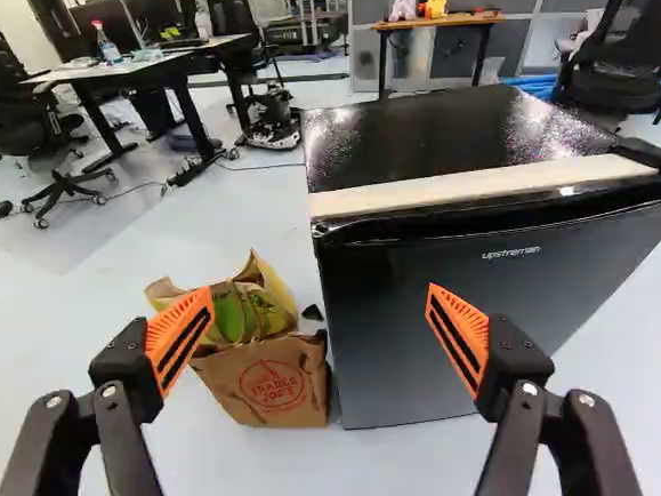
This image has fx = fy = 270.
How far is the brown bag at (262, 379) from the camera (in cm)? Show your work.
Actual size: about 32.8 cm
Edge pixels: (204, 381), (326, 378)
Apparent size = sqrt((326 - 204)^2 + (381 - 378)^2) = 122 px
Distance = focal length * actual size / apparent size = 270 * 32.8 / 122 = 72.6 cm
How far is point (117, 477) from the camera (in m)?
0.078
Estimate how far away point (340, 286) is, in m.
0.348
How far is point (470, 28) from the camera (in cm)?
245.5
